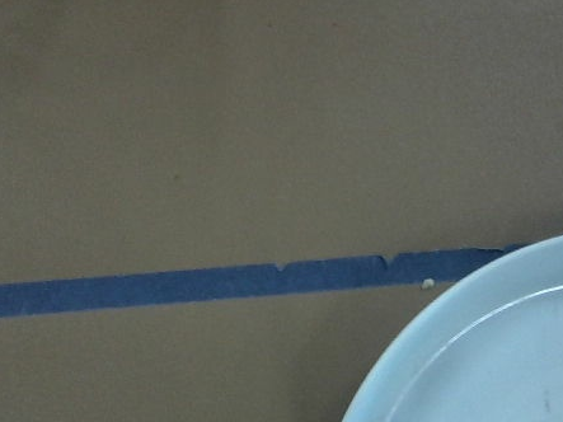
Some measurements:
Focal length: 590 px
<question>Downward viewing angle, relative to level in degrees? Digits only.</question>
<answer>76</answer>
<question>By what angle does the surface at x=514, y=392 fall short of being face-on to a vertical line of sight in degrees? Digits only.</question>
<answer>6</answer>
